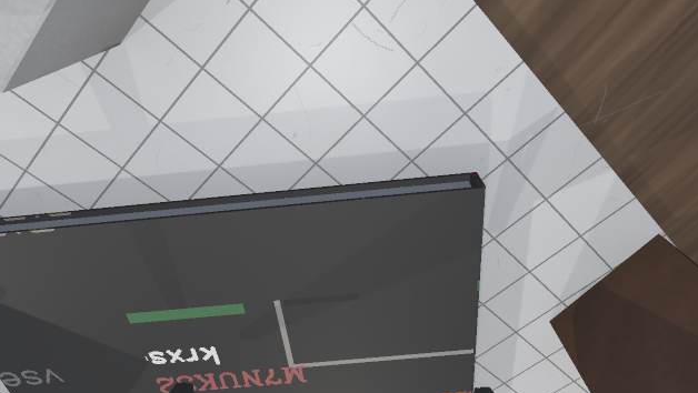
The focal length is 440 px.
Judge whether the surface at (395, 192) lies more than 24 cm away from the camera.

no

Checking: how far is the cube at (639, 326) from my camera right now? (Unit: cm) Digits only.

12.2

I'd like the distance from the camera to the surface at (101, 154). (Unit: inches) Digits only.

4.6

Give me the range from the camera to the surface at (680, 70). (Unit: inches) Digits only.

4.4

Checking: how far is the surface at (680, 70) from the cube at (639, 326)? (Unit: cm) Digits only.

6.9

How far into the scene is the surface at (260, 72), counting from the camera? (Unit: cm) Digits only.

10.7

